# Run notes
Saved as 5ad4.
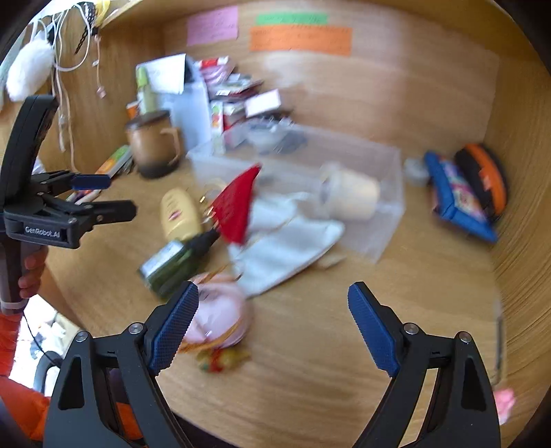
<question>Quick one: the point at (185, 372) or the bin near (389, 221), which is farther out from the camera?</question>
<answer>Ranking the bin near (389, 221) and the point at (185, 372) by depth, the farther comes out as the bin near (389, 221).</answer>
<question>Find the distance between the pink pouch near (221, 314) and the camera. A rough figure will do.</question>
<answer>The pink pouch near (221, 314) is at a depth of 0.14 meters.</answer>
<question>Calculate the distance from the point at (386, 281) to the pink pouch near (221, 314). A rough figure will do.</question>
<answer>Going straight from the point at (386, 281) to the pink pouch near (221, 314) covers 0.17 meters.</answer>
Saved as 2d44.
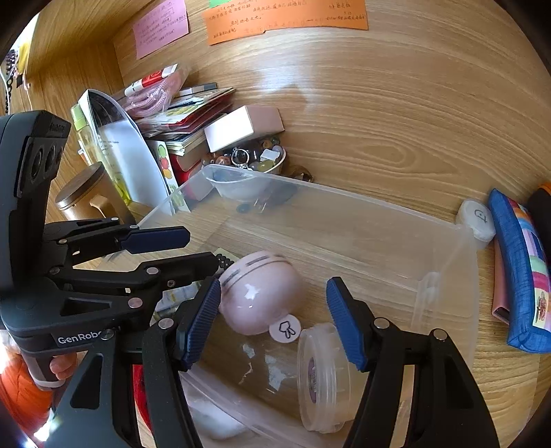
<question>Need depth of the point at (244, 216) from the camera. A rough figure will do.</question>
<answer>The range from the camera to the point at (244, 216) is 0.26 meters.</answer>
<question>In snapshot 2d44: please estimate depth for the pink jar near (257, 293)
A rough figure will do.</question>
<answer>The distance from the camera to the pink jar near (257, 293) is 0.12 meters.</answer>
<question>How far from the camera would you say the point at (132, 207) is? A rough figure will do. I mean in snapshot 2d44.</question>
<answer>In camera coordinates, the point at (132, 207) has a depth of 0.32 meters.</answer>
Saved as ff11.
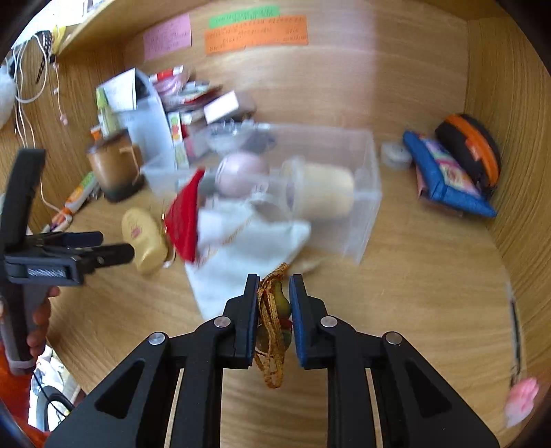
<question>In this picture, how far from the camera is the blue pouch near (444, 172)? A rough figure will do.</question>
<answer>The distance between the lens and the blue pouch near (444, 172) is 0.20 meters.</answer>
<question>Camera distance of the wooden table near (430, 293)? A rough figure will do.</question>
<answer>In camera coordinates, the wooden table near (430, 293) has a depth of 0.15 meters.</answer>
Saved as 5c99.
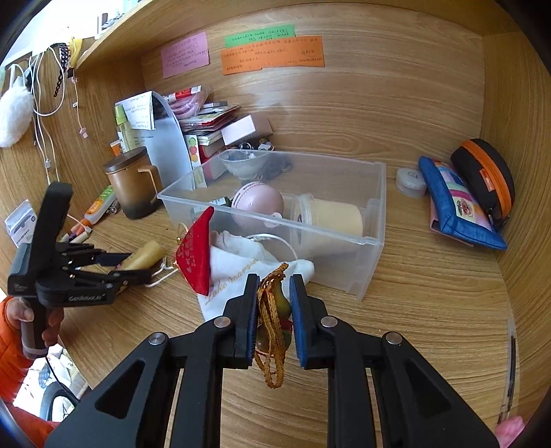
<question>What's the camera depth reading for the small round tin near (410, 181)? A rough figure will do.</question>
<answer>From where the picture was taken, the small round tin near (410, 181) is about 0.31 meters away.</answer>
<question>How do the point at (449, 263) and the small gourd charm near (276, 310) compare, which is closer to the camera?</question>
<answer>Of the two, the point at (449, 263) and the small gourd charm near (276, 310), the one nearest the camera is the small gourd charm near (276, 310).</answer>
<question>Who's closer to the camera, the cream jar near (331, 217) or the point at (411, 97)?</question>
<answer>In this photo, of the cream jar near (331, 217) and the point at (411, 97), the one closer to the camera is the cream jar near (331, 217).</answer>
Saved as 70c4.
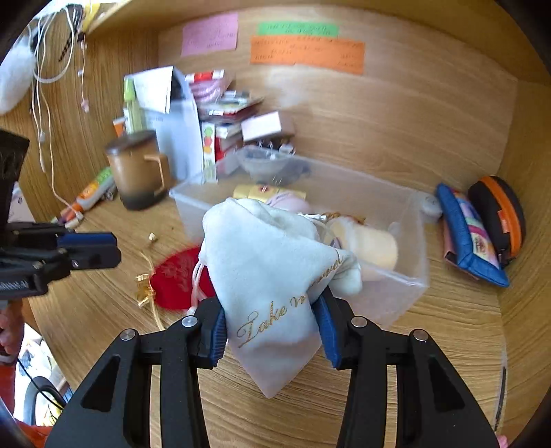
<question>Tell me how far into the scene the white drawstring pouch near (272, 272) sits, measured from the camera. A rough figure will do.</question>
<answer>The camera's distance to the white drawstring pouch near (272, 272) comes out to 0.09 meters.</answer>
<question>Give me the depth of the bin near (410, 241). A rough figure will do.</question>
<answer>Seen from the camera, the bin near (410, 241) lies at a depth of 0.19 meters.</answer>
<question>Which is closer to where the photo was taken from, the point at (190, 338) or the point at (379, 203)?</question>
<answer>Of the point at (190, 338) and the point at (379, 203), the shallower in depth is the point at (190, 338).</answer>
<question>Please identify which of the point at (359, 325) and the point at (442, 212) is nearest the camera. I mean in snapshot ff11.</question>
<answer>For the point at (359, 325) versus the point at (442, 212), closer to the camera is the point at (359, 325).</answer>
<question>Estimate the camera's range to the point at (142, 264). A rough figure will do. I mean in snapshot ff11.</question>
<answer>The estimated depth of the point at (142, 264) from the camera is 0.18 meters.</answer>
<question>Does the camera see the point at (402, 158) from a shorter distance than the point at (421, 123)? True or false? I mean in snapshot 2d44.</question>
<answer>false</answer>
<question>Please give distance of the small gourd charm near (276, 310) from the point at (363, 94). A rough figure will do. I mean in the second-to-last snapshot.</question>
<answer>The small gourd charm near (276, 310) and the point at (363, 94) are 0.38 meters apart.</answer>
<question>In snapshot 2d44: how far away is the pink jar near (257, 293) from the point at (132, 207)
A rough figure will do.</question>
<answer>The estimated distance from the pink jar near (257, 293) to the point at (132, 207) is 0.33 meters.</answer>
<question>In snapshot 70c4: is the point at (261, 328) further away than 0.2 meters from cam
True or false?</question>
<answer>false</answer>
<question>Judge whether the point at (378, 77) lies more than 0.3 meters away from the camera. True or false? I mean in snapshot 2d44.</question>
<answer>false</answer>
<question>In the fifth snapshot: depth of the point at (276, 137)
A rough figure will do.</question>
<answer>Seen from the camera, the point at (276, 137) lies at a depth of 0.35 meters.</answer>
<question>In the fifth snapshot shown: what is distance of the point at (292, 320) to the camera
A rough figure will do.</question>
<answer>The photo places the point at (292, 320) at a depth of 0.09 meters.</answer>
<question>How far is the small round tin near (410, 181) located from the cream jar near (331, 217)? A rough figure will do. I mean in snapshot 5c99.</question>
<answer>The straight-line distance between the small round tin near (410, 181) and the cream jar near (331, 217) is 0.23 meters.</answer>
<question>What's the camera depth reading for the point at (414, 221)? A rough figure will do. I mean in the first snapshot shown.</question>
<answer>The point at (414, 221) lies at roughly 0.27 meters from the camera.</answer>
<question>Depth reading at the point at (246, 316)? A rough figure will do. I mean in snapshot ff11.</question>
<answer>The camera's distance to the point at (246, 316) comes out to 0.08 meters.</answer>
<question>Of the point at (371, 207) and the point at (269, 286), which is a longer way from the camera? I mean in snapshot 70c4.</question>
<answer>Ranking the point at (371, 207) and the point at (269, 286) by depth, the farther comes out as the point at (371, 207).</answer>
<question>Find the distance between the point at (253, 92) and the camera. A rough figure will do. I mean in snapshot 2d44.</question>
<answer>From the lens, the point at (253, 92) is about 0.24 meters away.</answer>
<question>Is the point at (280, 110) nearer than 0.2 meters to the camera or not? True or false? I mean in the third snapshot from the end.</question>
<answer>false</answer>
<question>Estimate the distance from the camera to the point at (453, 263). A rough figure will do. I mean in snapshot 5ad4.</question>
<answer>Relative to the camera, the point at (453, 263) sits at a depth of 0.21 meters.</answer>
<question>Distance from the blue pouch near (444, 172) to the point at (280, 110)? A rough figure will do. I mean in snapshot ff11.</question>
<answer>The real-world distance between the point at (280, 110) and the blue pouch near (444, 172) is approximately 0.31 meters.</answer>
